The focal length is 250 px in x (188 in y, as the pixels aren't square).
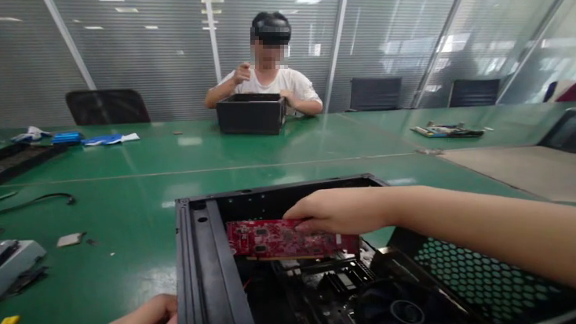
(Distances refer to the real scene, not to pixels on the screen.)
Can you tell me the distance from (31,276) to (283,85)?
1.495m

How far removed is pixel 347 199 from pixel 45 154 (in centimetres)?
110.4

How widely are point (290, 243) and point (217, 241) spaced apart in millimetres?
115

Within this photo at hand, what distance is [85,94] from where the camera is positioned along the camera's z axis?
1882mm

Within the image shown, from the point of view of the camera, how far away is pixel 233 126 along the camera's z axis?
3.686 feet

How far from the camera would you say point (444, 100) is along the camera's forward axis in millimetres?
3835

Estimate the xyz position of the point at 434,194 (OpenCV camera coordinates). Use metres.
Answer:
(0.129, 0.039, 0.226)

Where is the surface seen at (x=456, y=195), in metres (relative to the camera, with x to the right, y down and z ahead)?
(0.142, 0.039, 0.217)

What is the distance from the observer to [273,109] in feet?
3.734

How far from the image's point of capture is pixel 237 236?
0.286 meters

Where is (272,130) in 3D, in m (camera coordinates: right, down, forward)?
(-0.074, -0.176, 1.158)

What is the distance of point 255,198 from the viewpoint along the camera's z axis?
328mm

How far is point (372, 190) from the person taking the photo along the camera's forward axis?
0.829 ft

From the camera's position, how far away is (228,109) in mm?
1099

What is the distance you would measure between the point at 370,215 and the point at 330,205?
1.59 inches

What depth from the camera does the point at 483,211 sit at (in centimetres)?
19.6
